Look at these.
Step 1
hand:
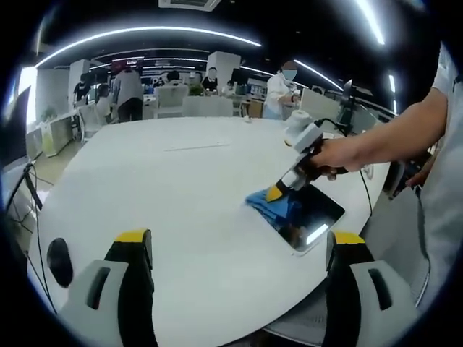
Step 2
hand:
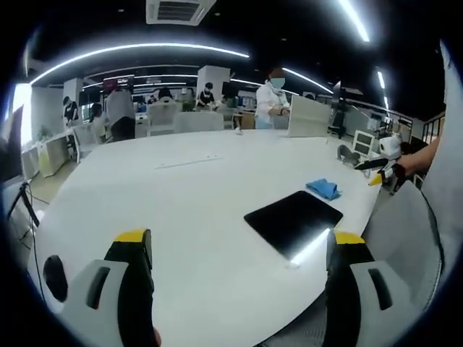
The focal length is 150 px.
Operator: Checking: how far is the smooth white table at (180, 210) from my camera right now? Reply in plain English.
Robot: The range from the camera to the smooth white table at (180, 210) is 384 millimeters.
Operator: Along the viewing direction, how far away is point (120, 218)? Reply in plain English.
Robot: The estimated depth of point (120, 218) from the camera is 312 millimeters.
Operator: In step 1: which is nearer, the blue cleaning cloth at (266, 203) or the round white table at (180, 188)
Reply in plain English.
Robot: Checking the blue cleaning cloth at (266, 203) against the round white table at (180, 188), the one with less depth is the blue cleaning cloth.
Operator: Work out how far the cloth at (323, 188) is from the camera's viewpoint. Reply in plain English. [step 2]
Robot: The photo places the cloth at (323, 188) at a depth of 493 millimeters.
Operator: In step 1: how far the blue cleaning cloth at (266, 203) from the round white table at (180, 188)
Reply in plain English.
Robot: The vector from the blue cleaning cloth at (266, 203) to the round white table at (180, 188) has a length of 243 millimeters.
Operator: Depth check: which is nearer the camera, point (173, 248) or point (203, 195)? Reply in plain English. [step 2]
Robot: Of point (203, 195) and point (173, 248), the one nearer the lens is point (173, 248).
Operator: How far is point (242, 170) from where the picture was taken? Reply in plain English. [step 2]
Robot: Seen from the camera, point (242, 170) lies at a depth of 673 millimeters.
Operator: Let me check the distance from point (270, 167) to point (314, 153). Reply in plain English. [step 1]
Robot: The 3D distance between point (270, 167) and point (314, 153) comes to 341 millimeters.
